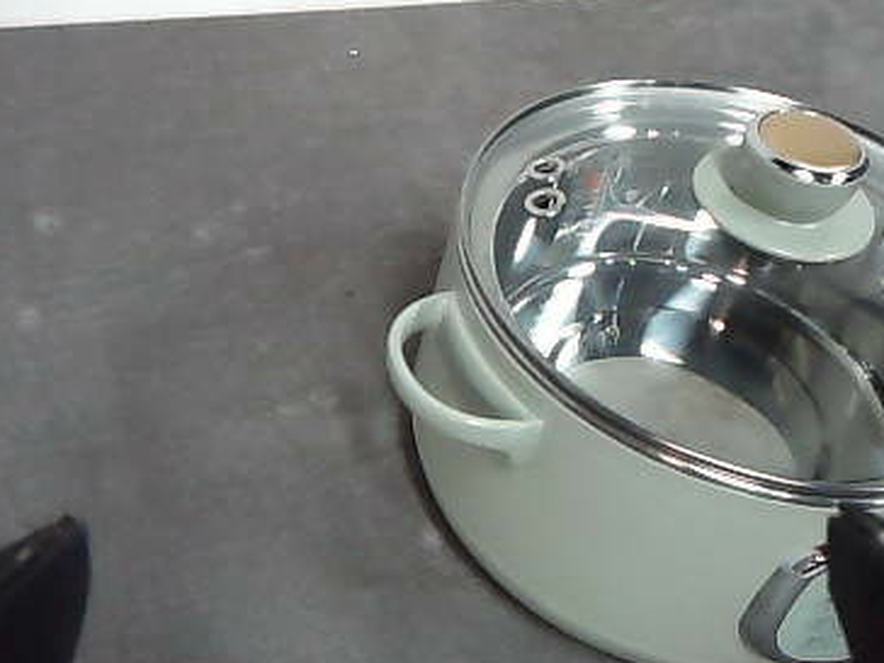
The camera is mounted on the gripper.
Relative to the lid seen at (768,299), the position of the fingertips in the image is lower.
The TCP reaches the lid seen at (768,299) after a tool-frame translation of 15 cm to the right, 10 cm down and 38 cm forward.
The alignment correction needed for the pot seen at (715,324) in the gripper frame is 12 cm to the right and 12 cm down.
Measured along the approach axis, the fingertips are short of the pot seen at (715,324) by 39 cm.
